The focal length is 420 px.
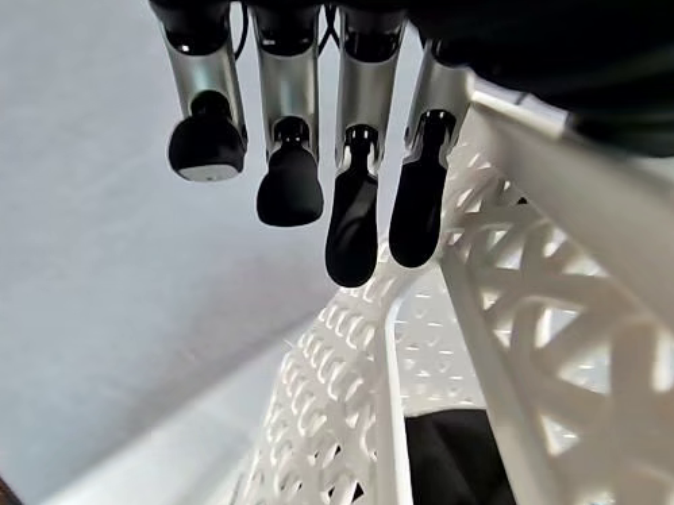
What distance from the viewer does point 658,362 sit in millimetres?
64

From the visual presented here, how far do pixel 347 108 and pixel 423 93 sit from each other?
20 millimetres

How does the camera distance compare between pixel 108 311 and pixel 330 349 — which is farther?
pixel 108 311

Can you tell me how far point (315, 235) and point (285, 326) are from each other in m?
0.141

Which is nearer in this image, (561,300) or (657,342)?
(657,342)

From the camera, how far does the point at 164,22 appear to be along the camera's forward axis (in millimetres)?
88

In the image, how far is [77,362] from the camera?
2.196 ft

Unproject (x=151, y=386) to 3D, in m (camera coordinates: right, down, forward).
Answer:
(-0.286, 0.208, 0.650)

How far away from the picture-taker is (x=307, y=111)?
4.70 inches

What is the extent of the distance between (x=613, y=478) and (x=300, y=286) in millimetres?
558

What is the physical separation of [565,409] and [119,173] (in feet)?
2.373

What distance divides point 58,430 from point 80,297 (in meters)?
0.216

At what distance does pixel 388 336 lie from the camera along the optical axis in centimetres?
14.2

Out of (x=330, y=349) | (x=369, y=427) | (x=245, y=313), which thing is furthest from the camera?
(x=245, y=313)

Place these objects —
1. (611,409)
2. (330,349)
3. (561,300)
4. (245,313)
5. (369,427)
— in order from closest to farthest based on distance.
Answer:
1. (611,409)
2. (561,300)
3. (369,427)
4. (330,349)
5. (245,313)

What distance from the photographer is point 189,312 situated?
64.4 cm

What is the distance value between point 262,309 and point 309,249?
116 mm

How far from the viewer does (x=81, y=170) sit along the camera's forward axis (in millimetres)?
677

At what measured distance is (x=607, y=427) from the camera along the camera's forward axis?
66mm

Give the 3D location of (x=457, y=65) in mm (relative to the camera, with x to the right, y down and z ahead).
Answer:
(21, -34, 76)

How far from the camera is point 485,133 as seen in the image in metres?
0.110

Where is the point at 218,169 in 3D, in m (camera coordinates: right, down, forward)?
(-0.031, -0.022, 0.111)

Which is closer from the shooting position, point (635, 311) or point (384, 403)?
point (635, 311)
